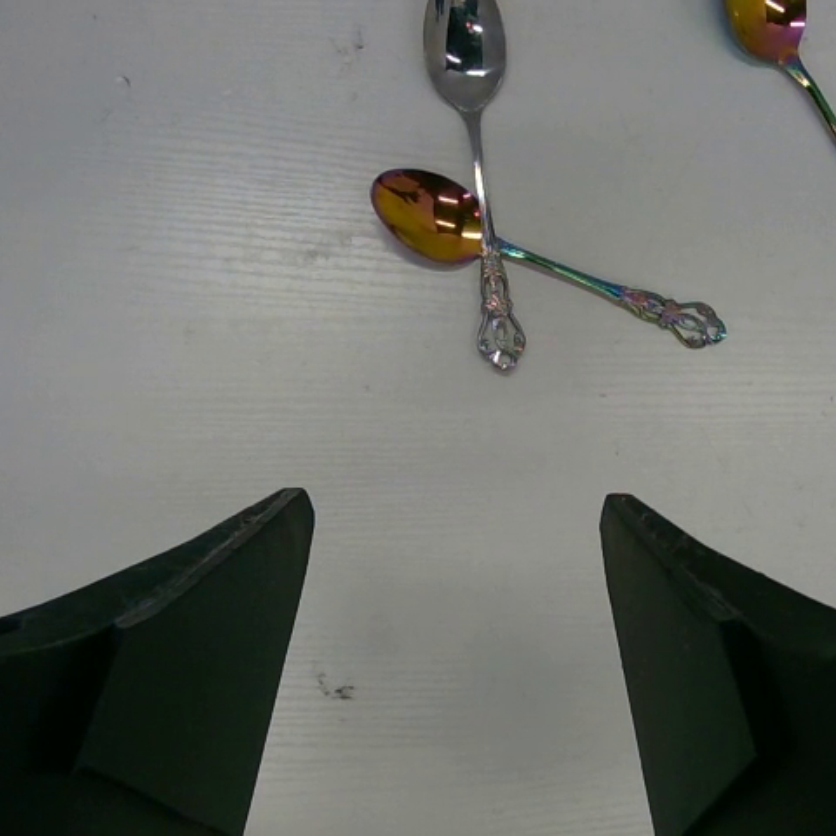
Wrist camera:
The lateral shift required before the jaws line up with the iridescent spoon at 427,209 is 1.7 cm to the left.
The distance separating the silver spoon at 462,33 from the fingertips is 21.3 cm.
